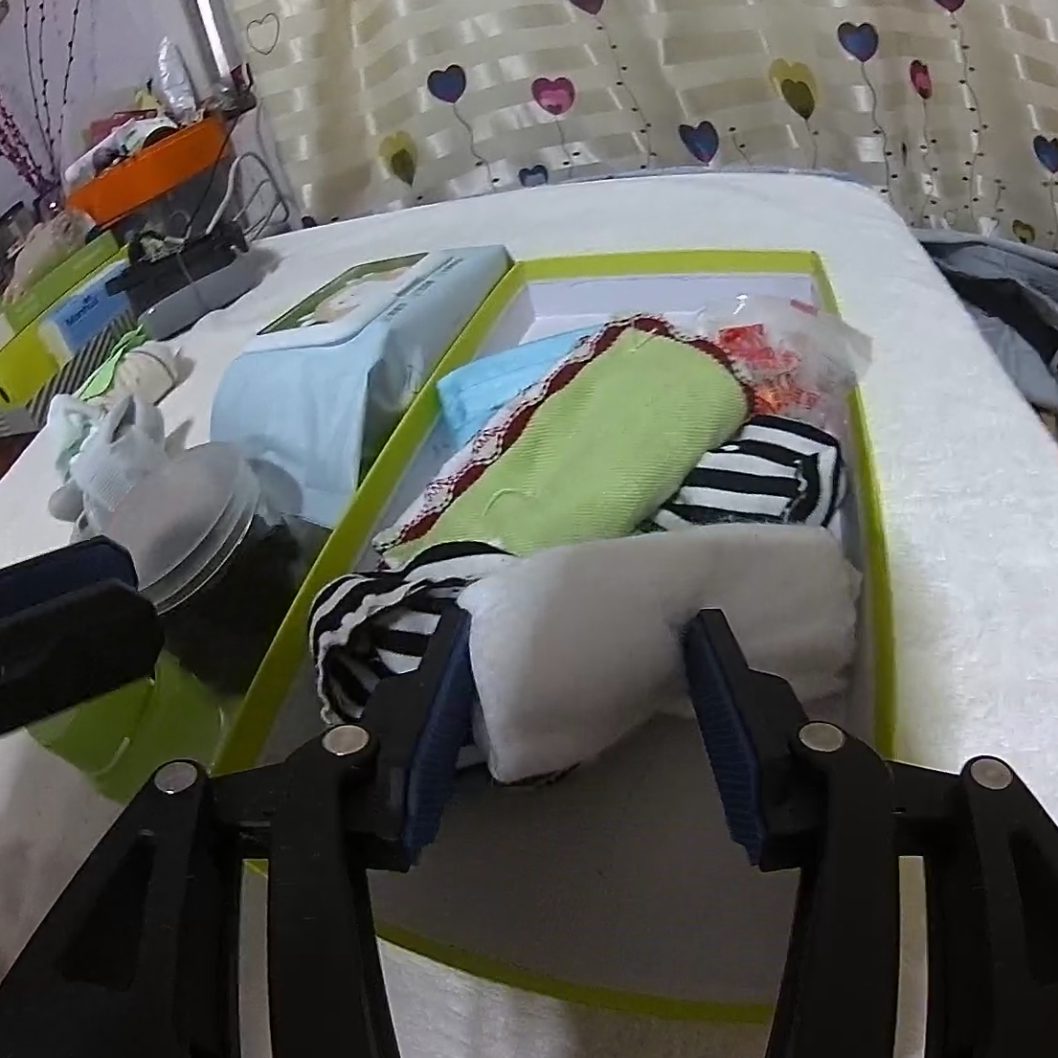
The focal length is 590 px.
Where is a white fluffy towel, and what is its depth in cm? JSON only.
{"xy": [577, 628], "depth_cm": 10.5}
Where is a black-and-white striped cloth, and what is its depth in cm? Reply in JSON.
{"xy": [779, 468], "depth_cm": 15.1}
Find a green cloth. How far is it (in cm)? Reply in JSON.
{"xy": [615, 442], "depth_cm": 15.5}
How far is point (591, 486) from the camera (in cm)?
15.2
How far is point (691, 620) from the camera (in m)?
0.108
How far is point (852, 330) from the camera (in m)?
0.183
